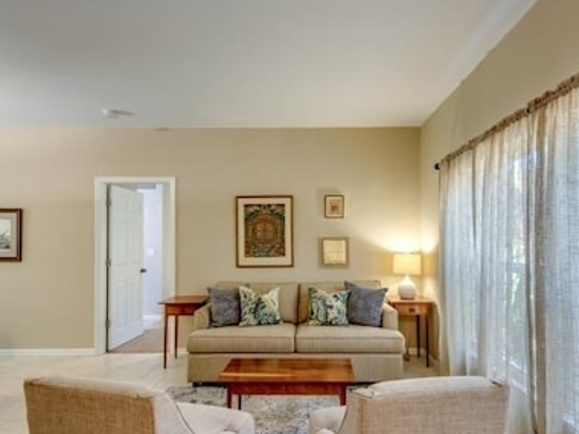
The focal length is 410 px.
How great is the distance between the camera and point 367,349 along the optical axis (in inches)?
140

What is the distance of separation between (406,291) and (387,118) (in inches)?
73.2

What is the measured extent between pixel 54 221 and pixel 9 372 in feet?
5.37

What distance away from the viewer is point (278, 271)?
4.68m

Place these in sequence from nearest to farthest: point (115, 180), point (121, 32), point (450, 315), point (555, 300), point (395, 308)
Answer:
point (555, 300) < point (121, 32) < point (450, 315) < point (395, 308) < point (115, 180)

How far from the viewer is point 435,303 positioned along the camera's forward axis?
4.06 m

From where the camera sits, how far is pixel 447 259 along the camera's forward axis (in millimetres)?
3566

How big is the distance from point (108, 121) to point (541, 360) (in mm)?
4475

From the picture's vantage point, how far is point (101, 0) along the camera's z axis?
2.22 meters

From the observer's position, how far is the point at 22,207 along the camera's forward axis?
4.84m

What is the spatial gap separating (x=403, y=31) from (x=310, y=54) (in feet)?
2.11

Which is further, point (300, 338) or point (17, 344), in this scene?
point (17, 344)

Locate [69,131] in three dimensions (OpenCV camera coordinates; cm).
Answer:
(-252, -98, 485)

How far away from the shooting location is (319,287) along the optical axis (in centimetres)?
433

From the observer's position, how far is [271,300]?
4063mm

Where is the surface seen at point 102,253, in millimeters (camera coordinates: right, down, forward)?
(-2157, 432, 4848)

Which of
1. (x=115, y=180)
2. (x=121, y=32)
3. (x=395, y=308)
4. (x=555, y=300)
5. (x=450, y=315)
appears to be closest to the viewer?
(x=555, y=300)

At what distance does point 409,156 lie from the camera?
464cm

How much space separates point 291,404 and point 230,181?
2561 mm

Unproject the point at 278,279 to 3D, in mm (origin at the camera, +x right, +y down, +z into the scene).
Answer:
(-117, 721, 4662)

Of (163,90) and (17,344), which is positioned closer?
(163,90)

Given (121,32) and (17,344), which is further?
(17,344)

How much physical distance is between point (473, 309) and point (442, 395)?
187 centimetres
